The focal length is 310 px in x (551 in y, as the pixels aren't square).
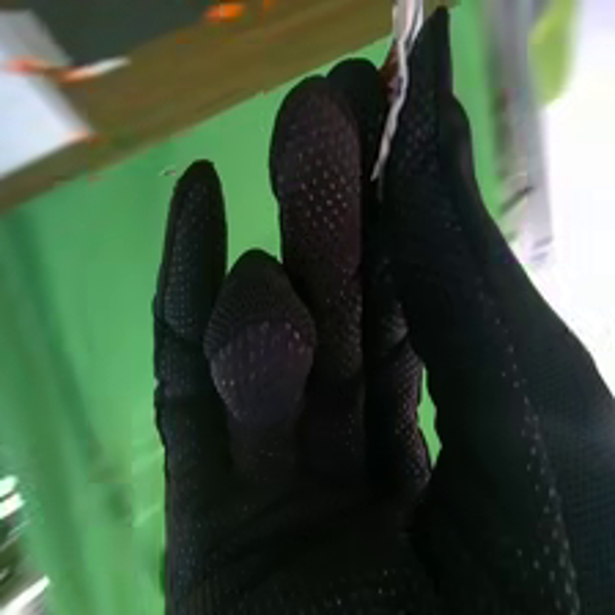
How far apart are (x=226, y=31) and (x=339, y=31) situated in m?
0.141

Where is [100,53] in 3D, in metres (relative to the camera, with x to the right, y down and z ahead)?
(-0.153, -0.103, 0.224)

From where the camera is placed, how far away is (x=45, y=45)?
19.8cm

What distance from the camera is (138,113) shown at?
0.300m

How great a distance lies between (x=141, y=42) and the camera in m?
0.234

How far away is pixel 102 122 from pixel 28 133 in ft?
0.173

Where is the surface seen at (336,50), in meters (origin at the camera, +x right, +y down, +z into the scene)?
(0.032, -0.178, 0.385)

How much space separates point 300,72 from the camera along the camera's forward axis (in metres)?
0.385

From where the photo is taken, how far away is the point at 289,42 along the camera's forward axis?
0.327m

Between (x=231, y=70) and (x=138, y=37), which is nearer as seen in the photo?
(x=138, y=37)

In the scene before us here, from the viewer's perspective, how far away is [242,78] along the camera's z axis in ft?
1.105

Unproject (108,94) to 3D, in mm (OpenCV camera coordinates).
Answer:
(-170, -100, 259)

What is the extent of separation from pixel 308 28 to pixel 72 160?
24.8 cm

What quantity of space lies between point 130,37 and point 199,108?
0.388 ft

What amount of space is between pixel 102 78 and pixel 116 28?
0.132 ft

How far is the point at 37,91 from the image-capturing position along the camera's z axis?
0.223m

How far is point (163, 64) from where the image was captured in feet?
0.867

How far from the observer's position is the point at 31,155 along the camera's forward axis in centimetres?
27.0

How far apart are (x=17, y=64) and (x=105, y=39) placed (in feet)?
0.167
